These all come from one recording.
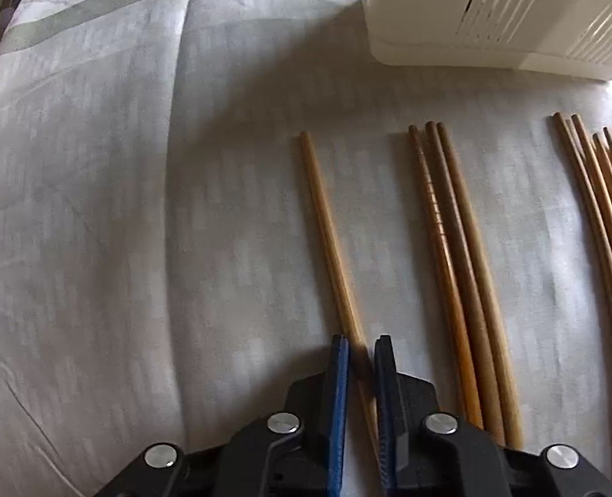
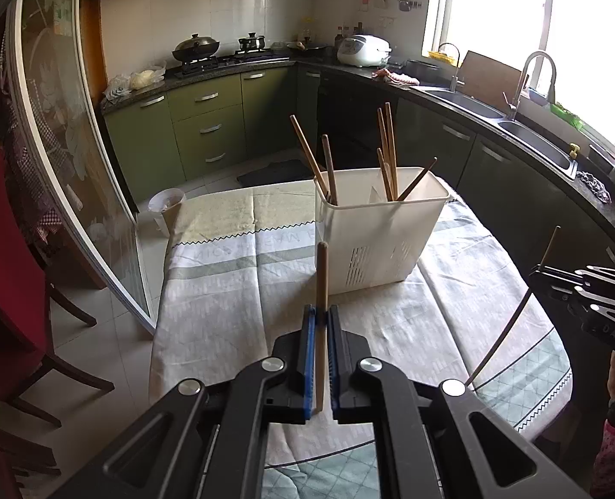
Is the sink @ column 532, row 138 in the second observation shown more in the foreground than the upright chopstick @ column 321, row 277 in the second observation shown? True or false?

False.

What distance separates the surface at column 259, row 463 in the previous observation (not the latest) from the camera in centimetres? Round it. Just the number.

7

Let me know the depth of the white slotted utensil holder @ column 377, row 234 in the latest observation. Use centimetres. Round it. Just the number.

27

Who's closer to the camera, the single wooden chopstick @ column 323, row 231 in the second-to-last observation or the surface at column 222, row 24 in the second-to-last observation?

single wooden chopstick @ column 323, row 231 in the second-to-last observation

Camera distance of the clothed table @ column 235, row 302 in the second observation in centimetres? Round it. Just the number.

34

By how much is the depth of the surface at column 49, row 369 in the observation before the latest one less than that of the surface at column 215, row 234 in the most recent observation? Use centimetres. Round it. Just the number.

30

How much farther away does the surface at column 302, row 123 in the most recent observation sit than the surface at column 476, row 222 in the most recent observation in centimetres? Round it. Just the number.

127

